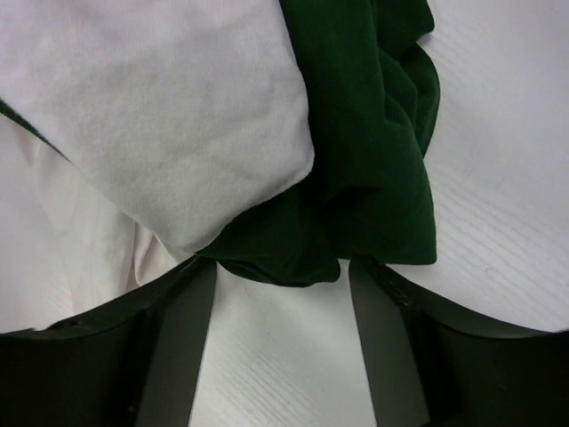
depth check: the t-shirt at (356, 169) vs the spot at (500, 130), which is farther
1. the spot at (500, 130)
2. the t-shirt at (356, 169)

1

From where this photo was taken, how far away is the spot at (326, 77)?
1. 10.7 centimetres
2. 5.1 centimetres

1

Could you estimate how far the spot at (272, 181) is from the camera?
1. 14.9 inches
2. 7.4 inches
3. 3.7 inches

3

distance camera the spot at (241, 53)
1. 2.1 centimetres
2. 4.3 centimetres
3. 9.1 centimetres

3

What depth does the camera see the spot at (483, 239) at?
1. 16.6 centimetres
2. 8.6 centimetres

1

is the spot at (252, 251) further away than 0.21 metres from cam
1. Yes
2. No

2

